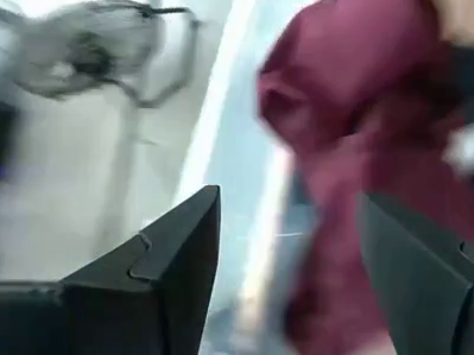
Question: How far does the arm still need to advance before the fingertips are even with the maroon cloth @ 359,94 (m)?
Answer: 0.075

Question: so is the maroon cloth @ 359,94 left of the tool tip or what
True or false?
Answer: false

